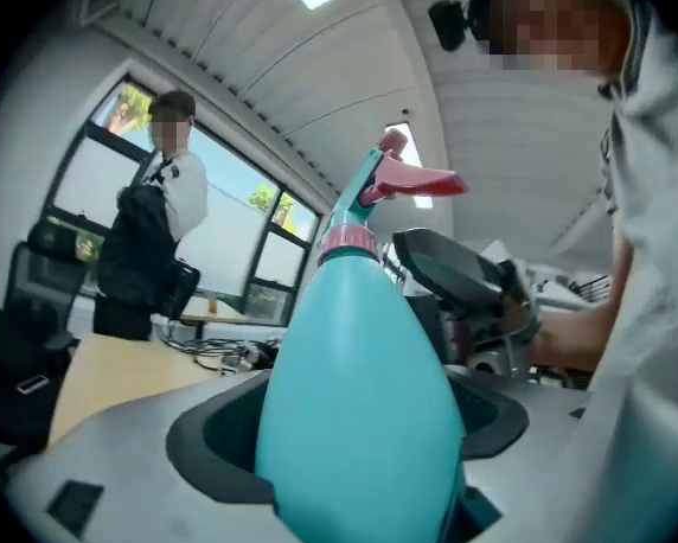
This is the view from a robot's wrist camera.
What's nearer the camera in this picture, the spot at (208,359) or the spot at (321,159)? spot at (208,359)
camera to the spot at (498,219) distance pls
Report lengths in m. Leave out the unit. 2.07
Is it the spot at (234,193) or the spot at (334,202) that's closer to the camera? spot at (234,193)
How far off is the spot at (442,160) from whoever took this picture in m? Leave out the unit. 1.46
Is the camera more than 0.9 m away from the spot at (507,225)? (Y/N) Y.
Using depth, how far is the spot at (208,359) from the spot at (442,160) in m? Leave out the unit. 2.28
